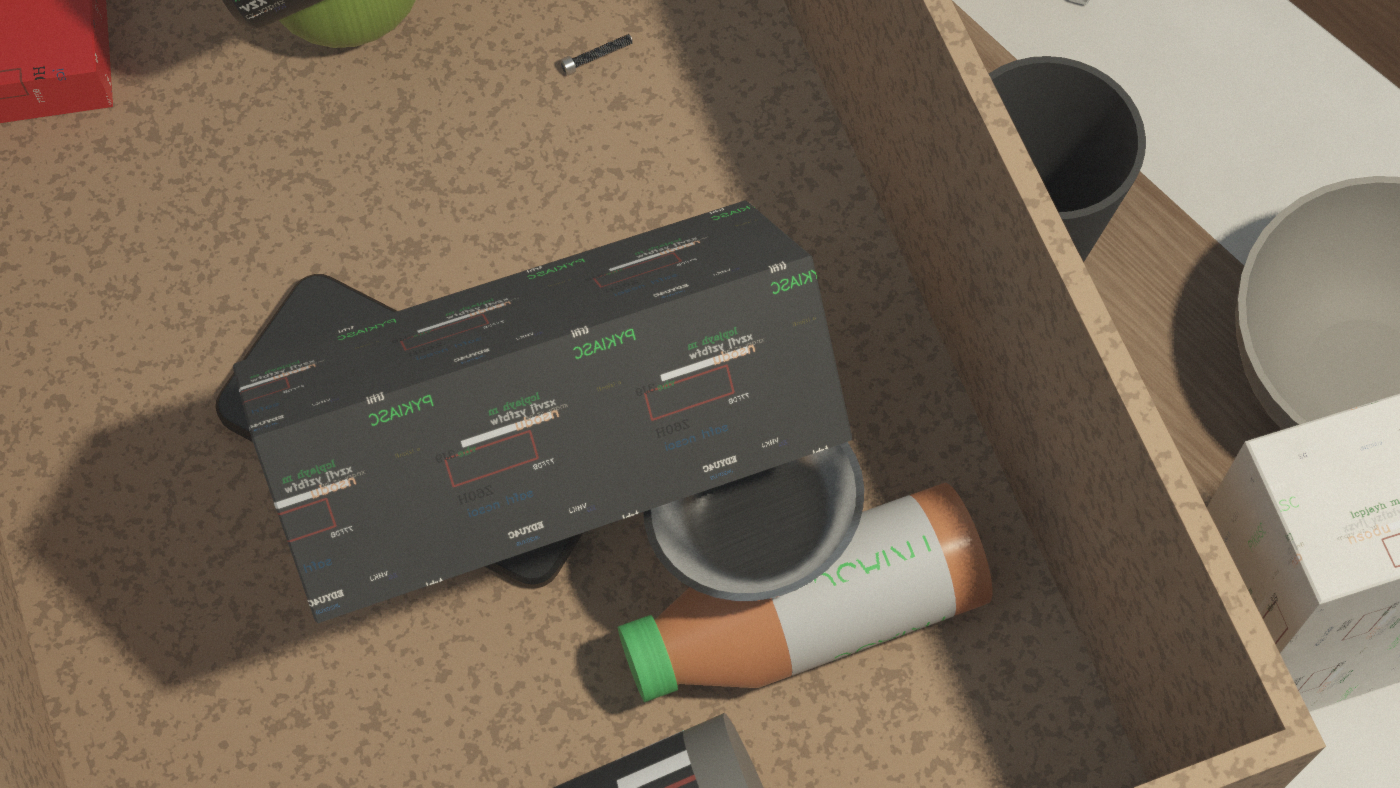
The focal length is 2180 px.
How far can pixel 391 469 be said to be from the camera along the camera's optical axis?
0.72 m

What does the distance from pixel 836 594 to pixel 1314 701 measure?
18.6cm

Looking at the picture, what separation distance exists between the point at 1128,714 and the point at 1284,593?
132mm

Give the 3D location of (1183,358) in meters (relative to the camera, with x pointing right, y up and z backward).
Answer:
(0.198, 0.015, -0.895)

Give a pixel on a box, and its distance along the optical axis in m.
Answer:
[542, 405], 0.732 m

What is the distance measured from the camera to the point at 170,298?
2.977ft

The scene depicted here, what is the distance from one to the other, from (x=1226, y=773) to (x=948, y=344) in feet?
0.91

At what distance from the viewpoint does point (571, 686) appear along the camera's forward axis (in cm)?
83.9

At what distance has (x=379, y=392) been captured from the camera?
71.7 cm

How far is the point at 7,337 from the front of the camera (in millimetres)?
900

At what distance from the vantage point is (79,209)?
3.033 feet

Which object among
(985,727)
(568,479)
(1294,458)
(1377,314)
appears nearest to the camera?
(1294,458)

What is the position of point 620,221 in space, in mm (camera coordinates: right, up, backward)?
(-34, 73, -921)

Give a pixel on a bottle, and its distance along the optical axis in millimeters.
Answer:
(828, 617), 803 millimeters

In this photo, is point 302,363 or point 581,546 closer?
point 302,363

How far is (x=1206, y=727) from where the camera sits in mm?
733

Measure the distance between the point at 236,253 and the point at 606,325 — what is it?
0.25 meters

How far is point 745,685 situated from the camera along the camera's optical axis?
2.671ft

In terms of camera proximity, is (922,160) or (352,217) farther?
(352,217)
